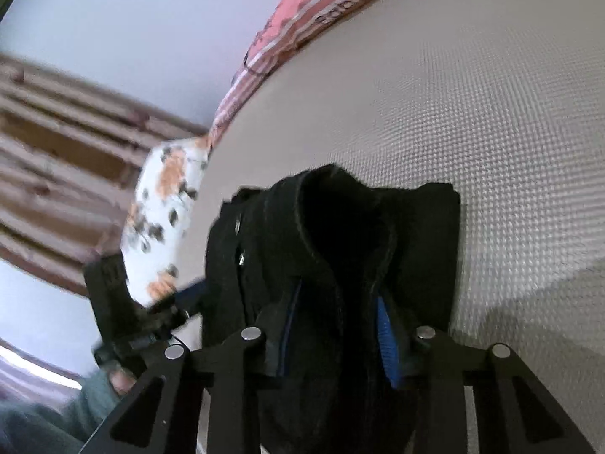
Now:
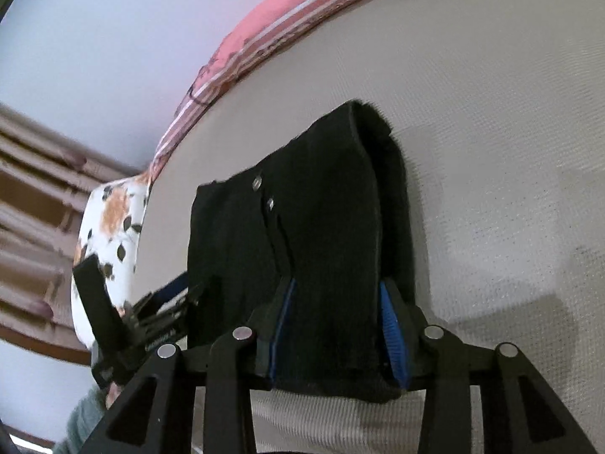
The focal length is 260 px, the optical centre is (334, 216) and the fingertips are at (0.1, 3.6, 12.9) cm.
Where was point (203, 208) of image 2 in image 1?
[216, 223]
